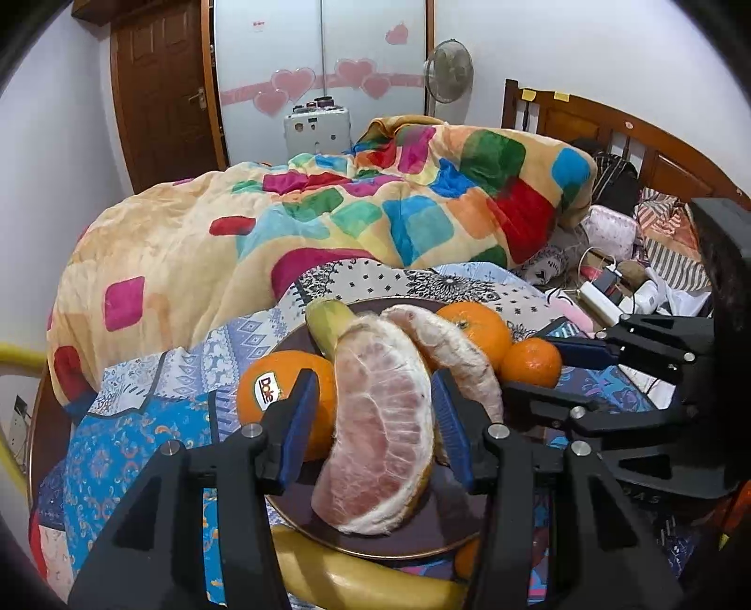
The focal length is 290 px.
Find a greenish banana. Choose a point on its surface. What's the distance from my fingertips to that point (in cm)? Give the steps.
Where the fingertips would meet: at (375, 377), depth: about 13.1 cm
Greenish banana: at (328, 324), depth: about 19.3 cm
Forward = object depth - fingertip depth = 19.3 - 13.1 = 6.2 cm
Right of the fingertips: about -3.2 cm
Down from the fingertips: about -2.0 cm
Straight-line distance = sqrt(forward^2 + right^2 + down^2) = sqrt(6.2^2 + (-3.2)^2 + (-2.0)^2) = 7.3 cm
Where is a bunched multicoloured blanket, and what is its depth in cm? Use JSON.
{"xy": [328, 207], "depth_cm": 50.9}
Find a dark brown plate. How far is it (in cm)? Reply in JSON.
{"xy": [408, 540], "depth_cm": 10.6}
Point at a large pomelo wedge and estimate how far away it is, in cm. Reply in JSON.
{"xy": [379, 432], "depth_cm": 12.1}
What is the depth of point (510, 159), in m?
0.498
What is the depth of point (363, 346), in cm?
14.4
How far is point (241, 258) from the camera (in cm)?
35.4
